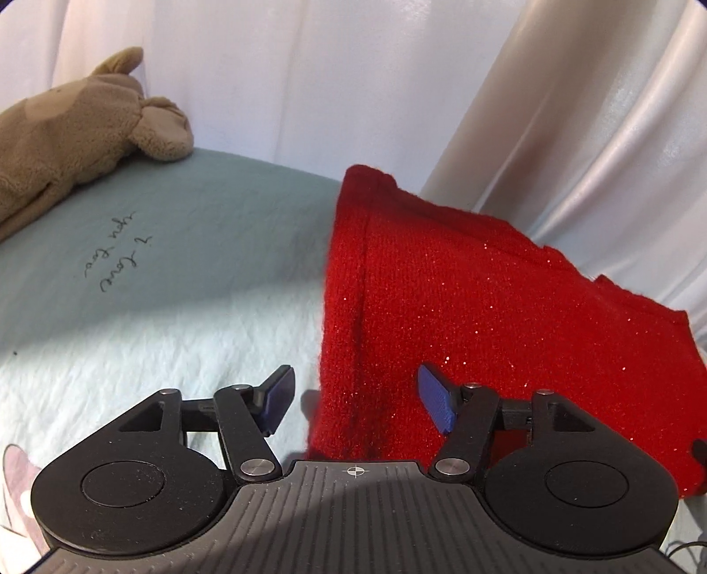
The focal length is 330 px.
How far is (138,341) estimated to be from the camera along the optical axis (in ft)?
0.54

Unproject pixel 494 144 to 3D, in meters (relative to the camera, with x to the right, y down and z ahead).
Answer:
(0.145, -0.146, 0.289)

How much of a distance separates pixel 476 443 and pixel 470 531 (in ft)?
0.09

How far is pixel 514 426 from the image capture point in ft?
0.25

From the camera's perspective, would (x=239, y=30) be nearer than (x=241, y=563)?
No

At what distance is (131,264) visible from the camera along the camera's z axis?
19.9 centimetres

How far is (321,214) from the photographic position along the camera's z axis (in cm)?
28.1

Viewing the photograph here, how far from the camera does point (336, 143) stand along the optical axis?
1.070 feet

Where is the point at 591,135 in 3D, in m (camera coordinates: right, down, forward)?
(0.261, -0.166, 0.258)

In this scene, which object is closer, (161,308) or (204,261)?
(161,308)

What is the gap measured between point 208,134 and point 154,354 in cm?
29.1

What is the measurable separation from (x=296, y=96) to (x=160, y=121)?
14.6 cm

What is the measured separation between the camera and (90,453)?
0.169 ft

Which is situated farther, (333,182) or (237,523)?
(333,182)

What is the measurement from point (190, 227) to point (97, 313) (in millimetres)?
100

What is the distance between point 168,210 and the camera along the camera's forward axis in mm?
241

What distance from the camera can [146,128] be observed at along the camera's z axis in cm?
25.3

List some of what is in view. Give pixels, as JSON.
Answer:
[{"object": "tan plush toy", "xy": [75, 141]}]
